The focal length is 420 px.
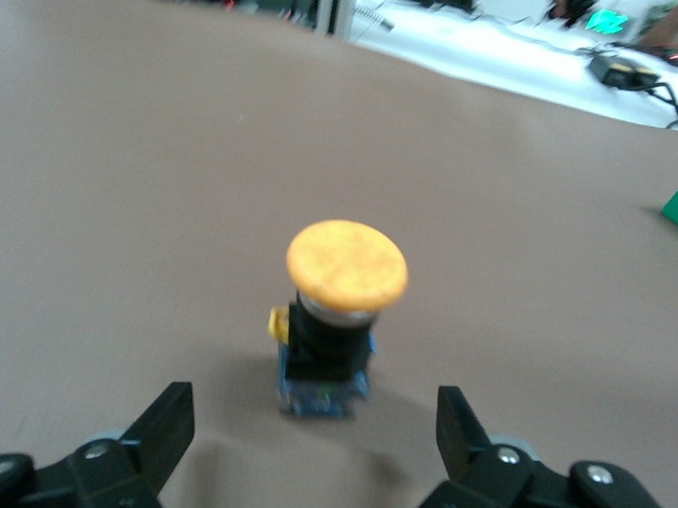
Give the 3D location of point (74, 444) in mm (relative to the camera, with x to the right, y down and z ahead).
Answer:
(-91, 65, 141)

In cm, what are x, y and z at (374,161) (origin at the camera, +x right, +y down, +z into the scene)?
(2.9, -7.5, 34.0)

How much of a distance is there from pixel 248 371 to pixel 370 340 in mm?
59

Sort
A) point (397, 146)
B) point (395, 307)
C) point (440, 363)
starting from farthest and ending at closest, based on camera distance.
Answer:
1. point (397, 146)
2. point (395, 307)
3. point (440, 363)

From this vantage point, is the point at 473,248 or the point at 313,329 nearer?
the point at 313,329

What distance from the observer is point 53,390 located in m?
0.153

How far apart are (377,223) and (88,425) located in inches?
7.47

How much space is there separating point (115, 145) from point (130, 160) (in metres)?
0.023

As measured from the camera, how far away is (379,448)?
0.158m

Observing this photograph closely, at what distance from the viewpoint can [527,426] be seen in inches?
6.98

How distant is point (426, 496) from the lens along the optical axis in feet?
0.487

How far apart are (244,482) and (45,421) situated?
7.3 cm

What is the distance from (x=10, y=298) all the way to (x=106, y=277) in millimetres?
38

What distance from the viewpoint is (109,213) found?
0.234 metres

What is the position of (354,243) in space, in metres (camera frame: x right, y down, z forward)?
(0.005, -0.003, 0.135)

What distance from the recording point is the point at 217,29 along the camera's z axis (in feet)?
1.773

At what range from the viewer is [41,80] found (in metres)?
0.344

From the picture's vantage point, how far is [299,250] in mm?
129

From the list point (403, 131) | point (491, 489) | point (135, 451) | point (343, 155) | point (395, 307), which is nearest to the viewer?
point (491, 489)

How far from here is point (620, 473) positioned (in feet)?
0.319

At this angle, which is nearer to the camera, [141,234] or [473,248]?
[141,234]

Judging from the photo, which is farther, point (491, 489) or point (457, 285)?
point (457, 285)

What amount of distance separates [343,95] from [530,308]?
0.996 feet
